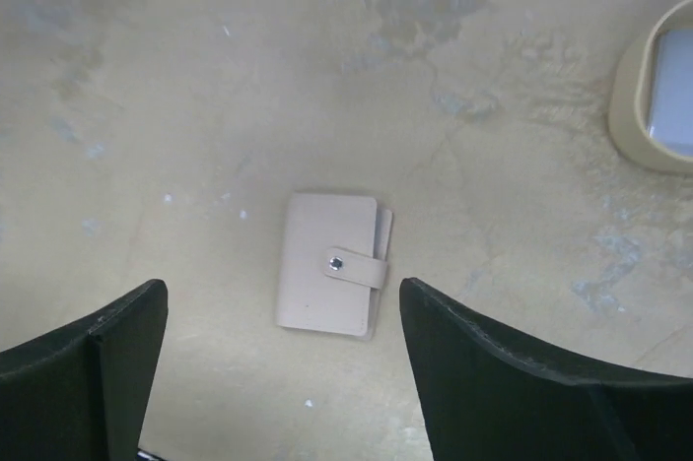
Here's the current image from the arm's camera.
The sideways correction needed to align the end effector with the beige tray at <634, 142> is 22.3 cm to the right.
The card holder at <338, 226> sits 18.1 cm from the gripper's fingertips.
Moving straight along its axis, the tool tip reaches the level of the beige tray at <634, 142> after 13.7 cm.
